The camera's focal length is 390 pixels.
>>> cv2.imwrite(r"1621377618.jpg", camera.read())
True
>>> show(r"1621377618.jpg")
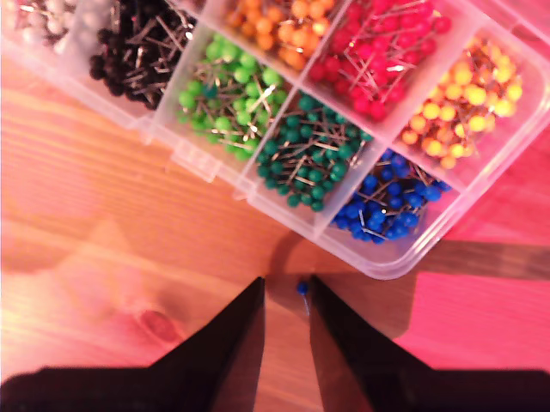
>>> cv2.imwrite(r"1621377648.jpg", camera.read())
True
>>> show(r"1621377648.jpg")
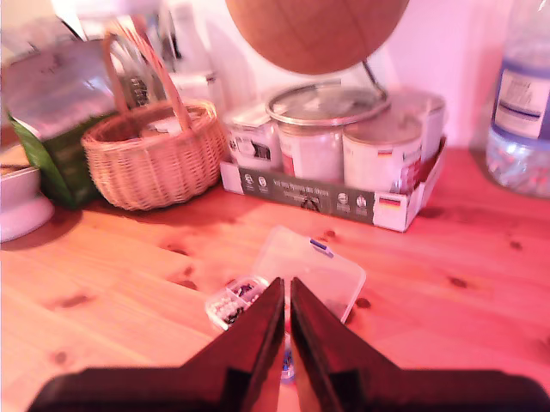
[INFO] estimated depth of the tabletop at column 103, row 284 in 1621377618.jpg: 14.2 centimetres
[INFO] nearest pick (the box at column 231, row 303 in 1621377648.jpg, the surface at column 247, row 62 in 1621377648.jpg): the box at column 231, row 303 in 1621377648.jpg
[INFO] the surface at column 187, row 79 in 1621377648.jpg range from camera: 79.7 centimetres
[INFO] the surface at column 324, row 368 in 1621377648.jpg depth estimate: 7.8 centimetres
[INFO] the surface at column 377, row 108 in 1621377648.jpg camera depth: 52.9 centimetres
